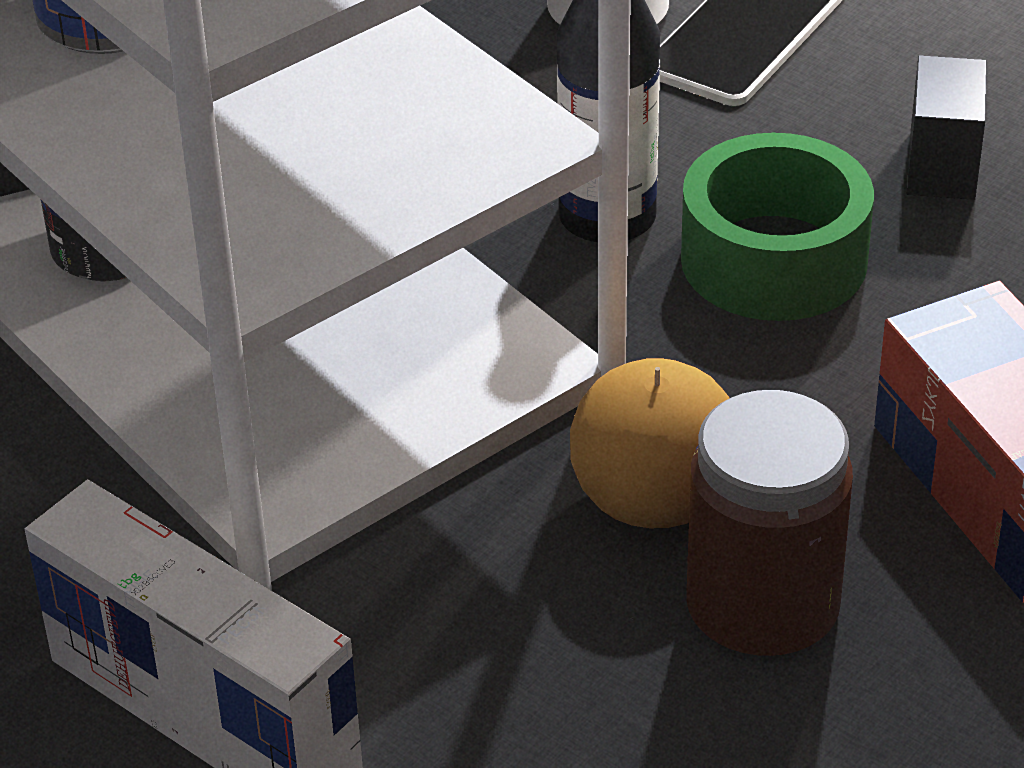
Which one is deeper in the image, the box seen at (191, 640) or the spot at (196, 470)?
=> The spot at (196, 470)
Estimate the distance between the camera and the jar seen at (768, 522). (in cm) Write numbers in words.
=> One hundred fourteen centimetres
From where the camera stands, is the block seen at (947, 127) or the spot at (305, 750) closer?
=> The spot at (305, 750)
Do you think the spot at (985, 129) or the spot at (753, 461) is closer to the camera?
=> The spot at (753, 461)
distance from camera to the spot at (728, 682) in cm? Write numbers in words.
=> One hundred nineteen centimetres
